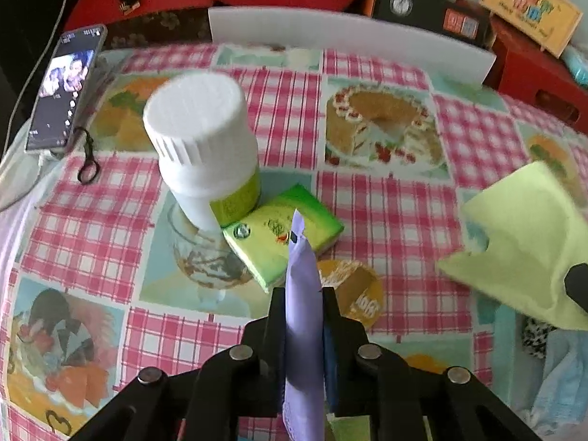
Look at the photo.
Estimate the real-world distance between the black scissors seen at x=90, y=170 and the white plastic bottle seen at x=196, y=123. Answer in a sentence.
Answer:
I'd say 17.7 centimeters.
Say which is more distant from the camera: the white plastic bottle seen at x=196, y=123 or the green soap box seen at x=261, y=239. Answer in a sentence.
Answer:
The green soap box is further.
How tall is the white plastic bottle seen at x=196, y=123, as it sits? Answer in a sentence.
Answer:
It's 9.8 centimeters tall.
